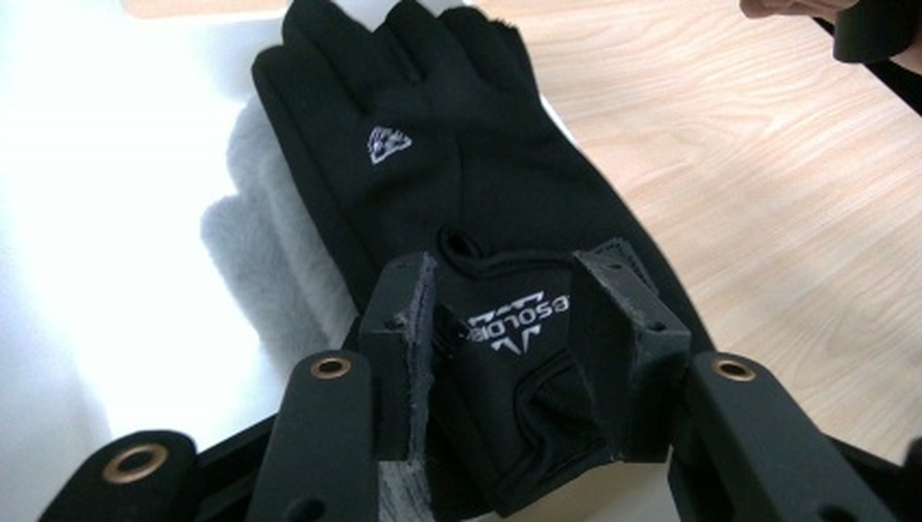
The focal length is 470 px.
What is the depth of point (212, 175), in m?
0.243
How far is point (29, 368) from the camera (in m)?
0.177
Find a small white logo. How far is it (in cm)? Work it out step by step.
Location: (507, 322)
Edges: (512, 304), (527, 342)
Size in pixels = sqrt((527 - 512)^2 + (342 - 304)^2) = 41 px
Real size ≈ 1.2 cm
Distance from the camera = focal length * real size / size in pixels = 470 * 1.2 / 41 = 13.8 cm
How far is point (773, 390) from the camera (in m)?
0.063
